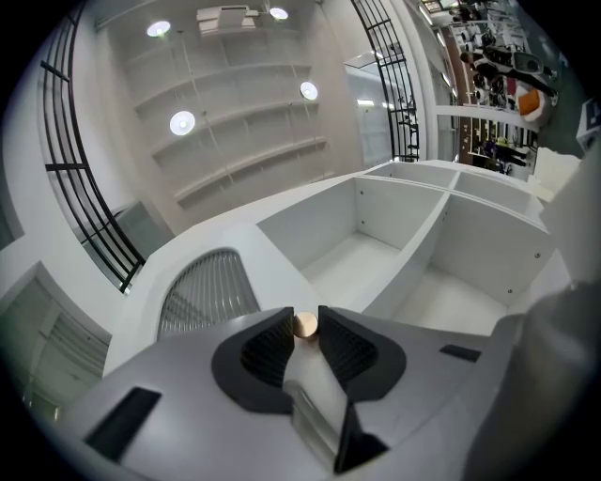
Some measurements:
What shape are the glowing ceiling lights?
Round
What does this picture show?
It shows a wide-angle view from a gripper facing a white cabinet with open compartments inside a bright, high-ceilinged room.
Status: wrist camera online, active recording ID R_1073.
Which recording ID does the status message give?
R_1073
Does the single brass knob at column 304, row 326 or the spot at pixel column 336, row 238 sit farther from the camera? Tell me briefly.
The spot at pixel column 336, row 238.
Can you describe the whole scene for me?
A grey gripper with black fingertips is in front of white furniture that has empty open compartments and a ribbed panel with a curved top. Above it is a pale ceiling with several lit lamps and black metal railings on either side. A busy area with people and assorted items can be seen in the upper right.
